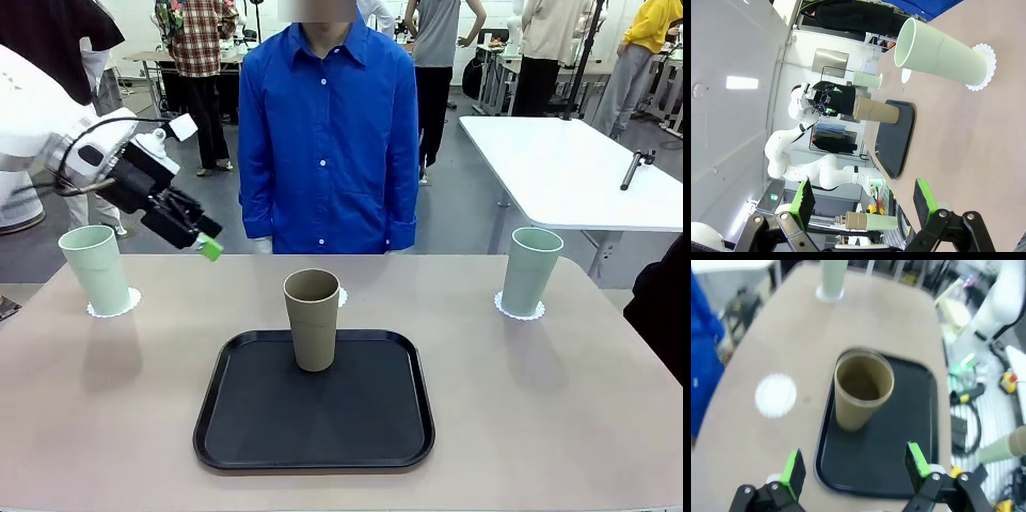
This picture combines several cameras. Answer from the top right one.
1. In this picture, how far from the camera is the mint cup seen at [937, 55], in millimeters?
I'd say 256 mm.
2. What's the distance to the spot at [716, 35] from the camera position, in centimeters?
I'd estimate 148.9 cm.
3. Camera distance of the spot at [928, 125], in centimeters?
It's 47.1 cm away.
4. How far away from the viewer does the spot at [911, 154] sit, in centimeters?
Estimated at 54.5 cm.
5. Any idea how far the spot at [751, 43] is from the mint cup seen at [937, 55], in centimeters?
It's about 309.0 cm.
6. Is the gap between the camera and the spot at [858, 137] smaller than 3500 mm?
Nope.
